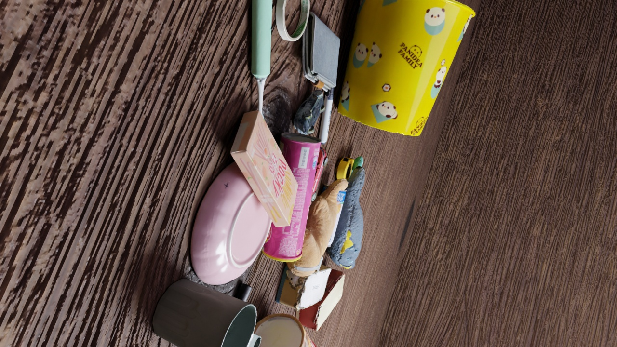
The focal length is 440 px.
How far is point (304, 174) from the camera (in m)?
0.72
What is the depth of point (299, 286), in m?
0.95
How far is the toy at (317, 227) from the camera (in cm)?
90.7
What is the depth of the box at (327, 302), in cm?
111.3
